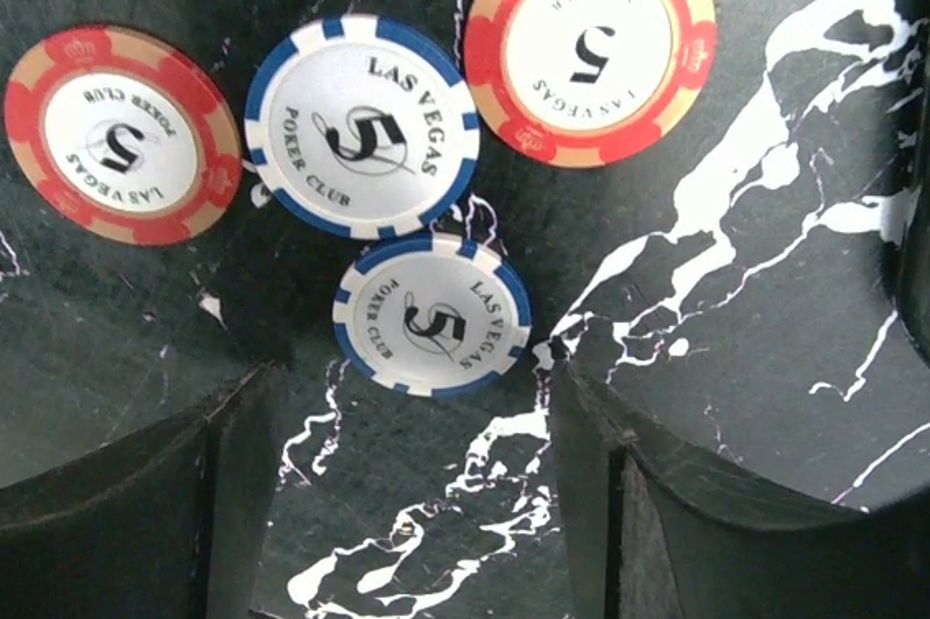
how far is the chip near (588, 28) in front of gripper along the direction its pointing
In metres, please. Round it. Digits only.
0.02
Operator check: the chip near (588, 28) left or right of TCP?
right
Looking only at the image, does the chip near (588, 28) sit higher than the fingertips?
yes
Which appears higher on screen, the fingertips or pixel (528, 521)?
the fingertips
